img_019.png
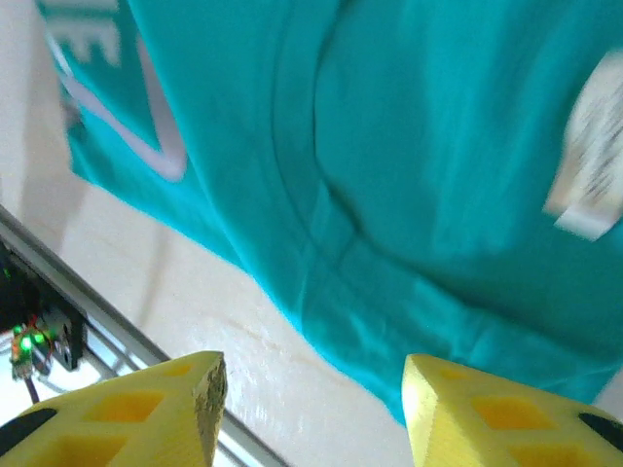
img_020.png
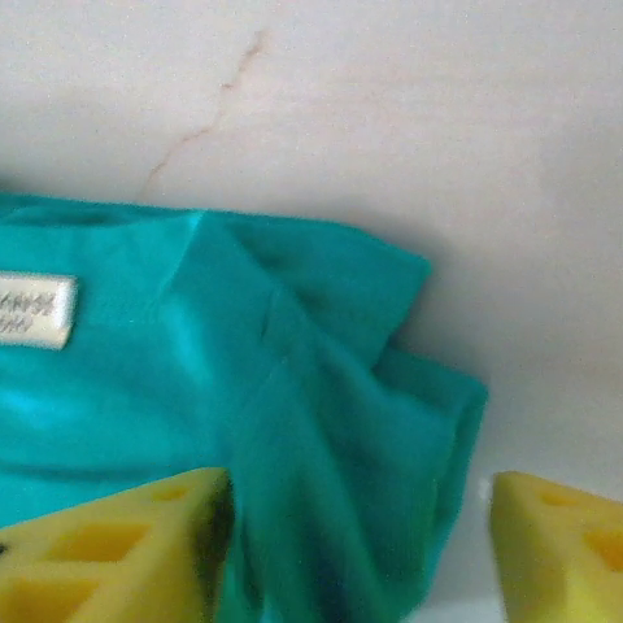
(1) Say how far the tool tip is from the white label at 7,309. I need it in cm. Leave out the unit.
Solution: 9.4
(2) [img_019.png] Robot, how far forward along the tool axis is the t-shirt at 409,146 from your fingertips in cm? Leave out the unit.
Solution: 6.5
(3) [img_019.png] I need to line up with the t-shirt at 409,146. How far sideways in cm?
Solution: right: 3.3
